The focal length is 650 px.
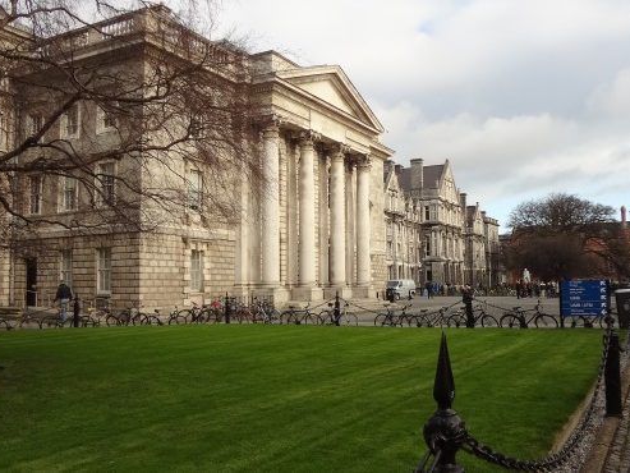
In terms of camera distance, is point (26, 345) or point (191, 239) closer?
point (26, 345)

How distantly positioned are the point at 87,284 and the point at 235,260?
8.82 m

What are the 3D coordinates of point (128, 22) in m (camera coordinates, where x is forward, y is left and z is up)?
(10.79, 3.07, 3.53)

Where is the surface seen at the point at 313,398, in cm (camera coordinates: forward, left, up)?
(925, 2, -229)

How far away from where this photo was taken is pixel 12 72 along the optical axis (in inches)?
460

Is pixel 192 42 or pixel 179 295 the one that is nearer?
pixel 192 42

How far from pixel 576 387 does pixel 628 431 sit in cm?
237

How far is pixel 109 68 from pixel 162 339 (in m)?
9.41

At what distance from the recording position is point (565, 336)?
1818 cm

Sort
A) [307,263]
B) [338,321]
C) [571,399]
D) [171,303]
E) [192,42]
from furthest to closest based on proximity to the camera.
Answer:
1. [307,263]
2. [171,303]
3. [338,321]
4. [192,42]
5. [571,399]

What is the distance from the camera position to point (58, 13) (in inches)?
410

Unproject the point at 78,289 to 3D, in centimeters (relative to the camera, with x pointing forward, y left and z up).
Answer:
(3459, 1248, -280)

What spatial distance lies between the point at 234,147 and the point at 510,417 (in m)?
6.44

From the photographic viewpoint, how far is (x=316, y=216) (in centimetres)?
4557

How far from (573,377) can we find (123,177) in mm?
8941

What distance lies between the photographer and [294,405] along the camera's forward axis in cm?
874

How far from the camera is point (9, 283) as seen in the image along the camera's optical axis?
1431 inches

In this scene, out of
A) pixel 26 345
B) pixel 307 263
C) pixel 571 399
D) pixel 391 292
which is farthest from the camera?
pixel 391 292

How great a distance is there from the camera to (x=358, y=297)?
46897mm

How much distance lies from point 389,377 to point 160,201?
5316 millimetres

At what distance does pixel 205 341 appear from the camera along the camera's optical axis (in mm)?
17859

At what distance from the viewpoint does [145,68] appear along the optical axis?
11.6m

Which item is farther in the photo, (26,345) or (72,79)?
(26,345)
